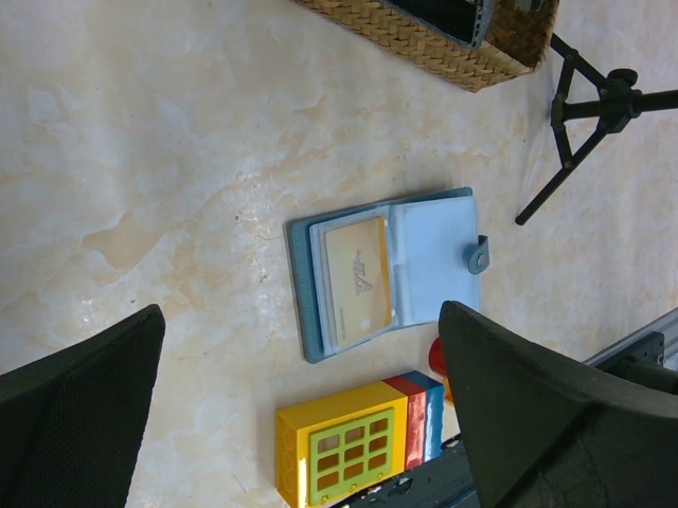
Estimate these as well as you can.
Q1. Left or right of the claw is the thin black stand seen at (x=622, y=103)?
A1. I'm going with right.

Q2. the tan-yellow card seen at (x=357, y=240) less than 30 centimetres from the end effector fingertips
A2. yes

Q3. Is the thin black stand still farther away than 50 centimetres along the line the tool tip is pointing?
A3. no

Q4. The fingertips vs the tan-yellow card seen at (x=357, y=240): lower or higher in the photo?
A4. In the photo, the fingertips appear lower than the tan-yellow card seen at (x=357, y=240).

